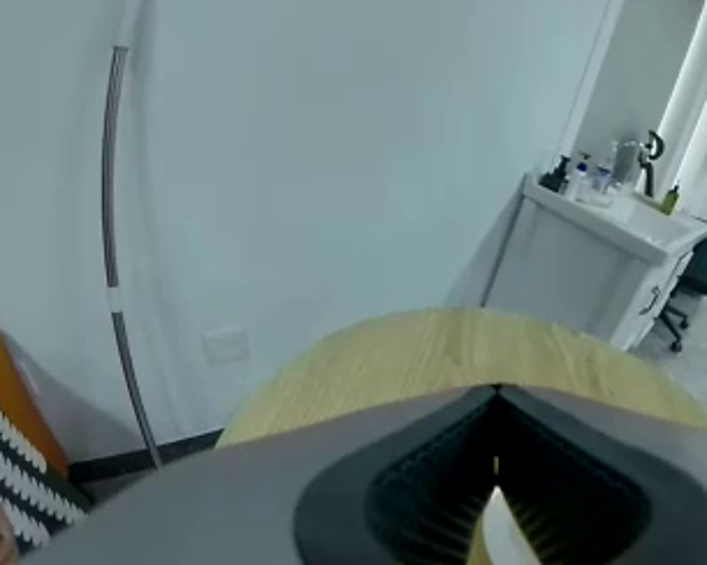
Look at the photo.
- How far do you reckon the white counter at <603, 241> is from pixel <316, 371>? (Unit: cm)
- That's roughly 81.9 cm.
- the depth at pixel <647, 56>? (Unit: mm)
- Around 1089 mm.
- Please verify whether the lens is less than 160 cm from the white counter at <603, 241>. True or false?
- true
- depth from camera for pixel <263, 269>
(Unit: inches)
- Estimated at 30.0 in.
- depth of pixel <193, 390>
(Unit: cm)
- Pixel <193, 390> sits about 84.2 cm away.
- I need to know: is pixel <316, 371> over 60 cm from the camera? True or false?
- false
